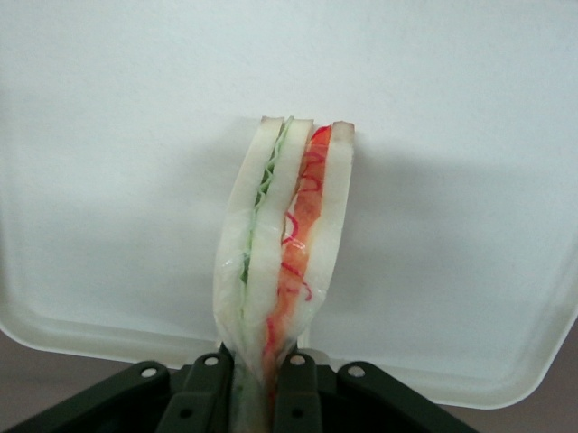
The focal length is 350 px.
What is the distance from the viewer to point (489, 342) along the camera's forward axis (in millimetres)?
244

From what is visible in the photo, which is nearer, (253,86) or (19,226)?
(253,86)

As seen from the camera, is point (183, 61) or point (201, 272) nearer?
point (183, 61)

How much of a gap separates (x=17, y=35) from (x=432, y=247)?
0.257 metres

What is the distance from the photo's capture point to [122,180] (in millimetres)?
206

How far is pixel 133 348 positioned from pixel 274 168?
18.1 cm

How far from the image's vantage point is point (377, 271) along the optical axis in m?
0.225

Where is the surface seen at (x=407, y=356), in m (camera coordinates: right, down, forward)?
(0.083, 0.097, 0.250)

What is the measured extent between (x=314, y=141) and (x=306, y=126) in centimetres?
1.4

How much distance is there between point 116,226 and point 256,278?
0.431ft

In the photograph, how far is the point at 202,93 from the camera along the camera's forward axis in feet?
0.616

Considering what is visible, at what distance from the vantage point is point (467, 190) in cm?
20.5

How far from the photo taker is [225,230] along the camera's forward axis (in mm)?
141

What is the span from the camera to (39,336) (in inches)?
9.53

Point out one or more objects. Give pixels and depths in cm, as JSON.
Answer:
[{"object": "sandwich", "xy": [284, 262], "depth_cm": 13.1}]

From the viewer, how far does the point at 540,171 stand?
20.0 centimetres

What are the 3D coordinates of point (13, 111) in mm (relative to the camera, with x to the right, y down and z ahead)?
(-153, -61, 193)

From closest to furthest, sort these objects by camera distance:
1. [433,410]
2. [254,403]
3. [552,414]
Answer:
[433,410] → [254,403] → [552,414]
